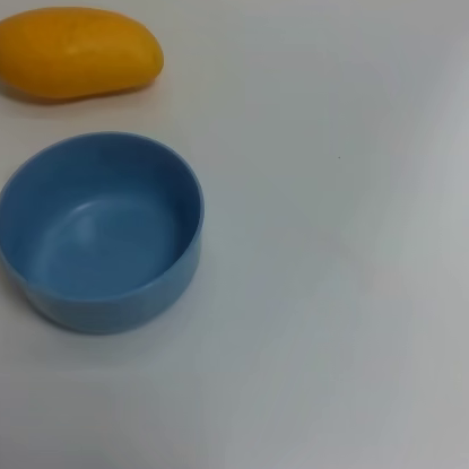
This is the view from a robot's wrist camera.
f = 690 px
The mango at x=55, y=53 sits on which side of the fingers, left or right? Answer: Left
How far to go forward till I'm level with the mango at x=55, y=53? In centimeters, please. Answer: Approximately 37.2 cm
